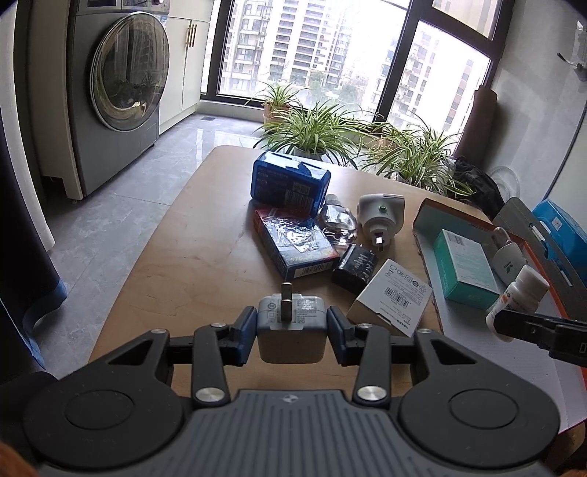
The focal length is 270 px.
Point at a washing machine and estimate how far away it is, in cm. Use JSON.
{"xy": [117, 92], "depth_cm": 70.9}
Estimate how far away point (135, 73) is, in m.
0.760
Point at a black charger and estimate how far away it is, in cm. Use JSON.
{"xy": [355, 268], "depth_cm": 24.8}
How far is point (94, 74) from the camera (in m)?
0.544
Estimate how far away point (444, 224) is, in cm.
34.9
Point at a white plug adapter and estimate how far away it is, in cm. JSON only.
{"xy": [292, 330], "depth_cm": 12.9}
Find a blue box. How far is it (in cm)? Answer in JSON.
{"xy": [290, 184], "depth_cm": 30.2}
